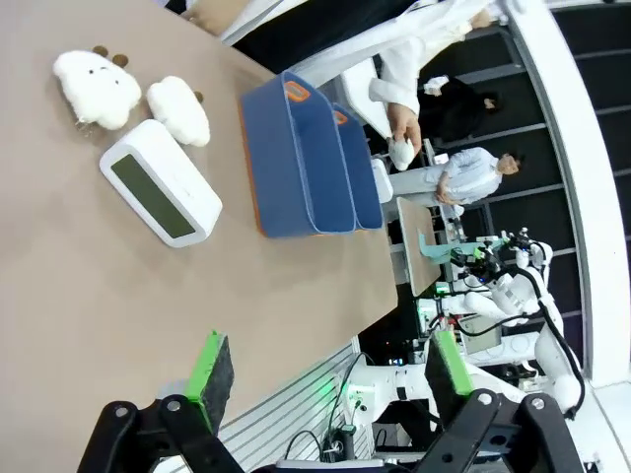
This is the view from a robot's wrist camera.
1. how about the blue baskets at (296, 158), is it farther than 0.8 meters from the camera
No.
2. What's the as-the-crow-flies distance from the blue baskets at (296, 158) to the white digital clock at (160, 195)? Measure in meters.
0.24 meters.
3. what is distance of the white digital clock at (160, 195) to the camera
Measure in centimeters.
33 centimeters.
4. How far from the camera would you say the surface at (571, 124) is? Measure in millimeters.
3365 millimeters.
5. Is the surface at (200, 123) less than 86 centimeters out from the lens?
Yes.
